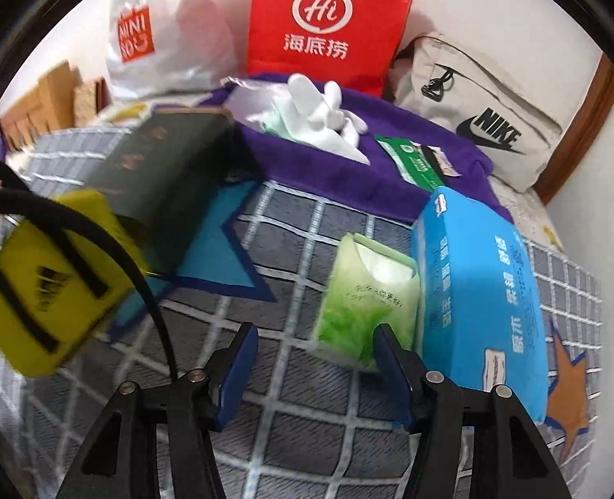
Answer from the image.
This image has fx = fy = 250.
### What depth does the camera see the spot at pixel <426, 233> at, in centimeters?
15.9 cm

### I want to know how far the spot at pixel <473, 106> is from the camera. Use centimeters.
25.9 cm

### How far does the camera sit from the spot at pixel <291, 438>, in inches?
3.9 in

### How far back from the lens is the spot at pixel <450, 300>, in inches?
4.1 in

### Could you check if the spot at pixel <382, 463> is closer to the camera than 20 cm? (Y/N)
Y

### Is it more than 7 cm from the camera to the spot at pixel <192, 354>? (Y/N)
Y

